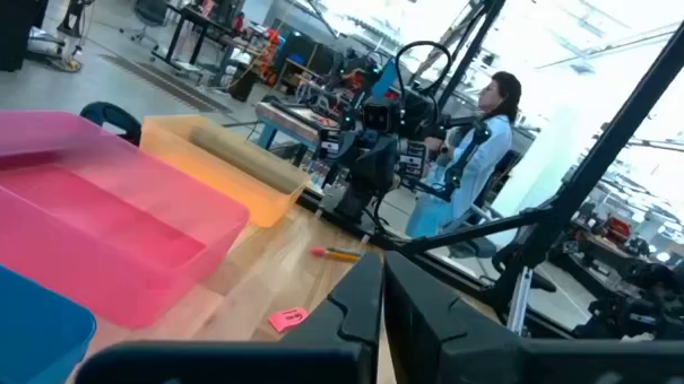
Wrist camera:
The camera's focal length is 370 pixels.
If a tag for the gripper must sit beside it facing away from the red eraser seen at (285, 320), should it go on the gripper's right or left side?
Right.
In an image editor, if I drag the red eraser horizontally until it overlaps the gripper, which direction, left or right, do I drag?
Right.
